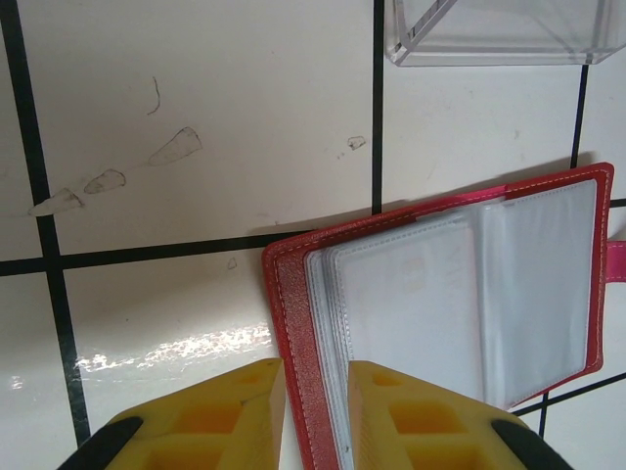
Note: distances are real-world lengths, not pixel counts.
Please compute the straight-line distance between the spot at pixel [582, 129] and the spot at pixel [225, 292].

16.5cm.

how far away is the spot at pixel [107, 270] from the camera in this shot

10.8cm.

The spot at pixel [225, 292] closer than 20cm to the lens? True or false?

True.

Range to the spot at pixel [582, 129]?

16.7cm.

the depth at the spot at pixel [38, 295]?

10.3cm.

From the camera, how far is the spot at pixel [472, 301]?

15.2cm.

Please report the distance between the lens and the spot at pixel [90, 324].

11.0cm.

From the spot at pixel [472, 301], how far is the spot at pixel [38, 295]?

14.6cm.

